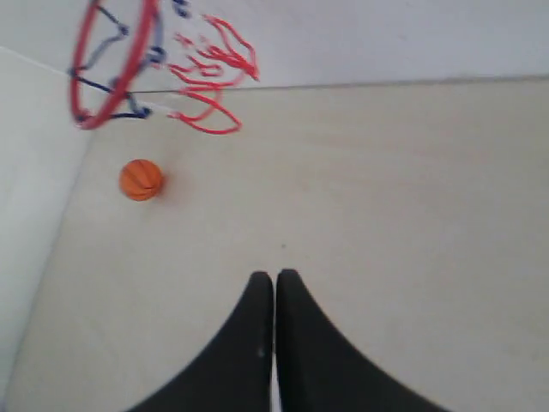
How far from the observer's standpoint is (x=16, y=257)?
876mm

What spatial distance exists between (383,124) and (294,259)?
0.140m

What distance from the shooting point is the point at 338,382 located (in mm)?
67

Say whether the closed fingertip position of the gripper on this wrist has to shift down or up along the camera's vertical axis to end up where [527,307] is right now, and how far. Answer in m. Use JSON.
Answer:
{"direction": "down", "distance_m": 0.034}

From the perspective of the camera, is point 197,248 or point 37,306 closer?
point 197,248

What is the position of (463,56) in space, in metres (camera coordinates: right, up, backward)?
(0.122, 0.085, -0.275)

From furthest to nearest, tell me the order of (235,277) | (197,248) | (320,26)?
1. (197,248)
2. (235,277)
3. (320,26)

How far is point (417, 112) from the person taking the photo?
331 mm

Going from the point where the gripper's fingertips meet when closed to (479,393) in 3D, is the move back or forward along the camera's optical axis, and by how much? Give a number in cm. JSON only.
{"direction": "forward", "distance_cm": 12.2}

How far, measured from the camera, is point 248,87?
0.514 meters

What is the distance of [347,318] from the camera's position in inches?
12.58

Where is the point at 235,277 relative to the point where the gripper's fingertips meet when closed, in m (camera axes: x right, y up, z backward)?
(-0.038, -0.059, -0.310)

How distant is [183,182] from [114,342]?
0.776ft

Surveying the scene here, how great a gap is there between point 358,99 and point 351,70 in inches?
1.20

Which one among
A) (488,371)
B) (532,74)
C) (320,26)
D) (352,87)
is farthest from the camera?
(352,87)

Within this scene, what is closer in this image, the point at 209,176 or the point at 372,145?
the point at 372,145

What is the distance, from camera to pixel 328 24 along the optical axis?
11.58 inches

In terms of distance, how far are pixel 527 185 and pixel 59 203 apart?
2.970 feet

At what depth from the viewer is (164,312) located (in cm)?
50.9

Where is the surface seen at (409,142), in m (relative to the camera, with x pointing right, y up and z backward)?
(0.105, 0.035, -0.327)

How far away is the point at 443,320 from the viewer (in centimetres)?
26.9

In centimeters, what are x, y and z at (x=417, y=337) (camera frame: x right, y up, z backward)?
(9.4, -9.7, -27.8)

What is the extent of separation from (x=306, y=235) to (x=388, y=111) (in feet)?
0.417

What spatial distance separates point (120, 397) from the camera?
52.7 cm

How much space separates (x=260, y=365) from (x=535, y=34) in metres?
0.237

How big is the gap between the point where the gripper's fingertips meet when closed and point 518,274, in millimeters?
190

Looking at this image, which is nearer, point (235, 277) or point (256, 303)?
point (256, 303)
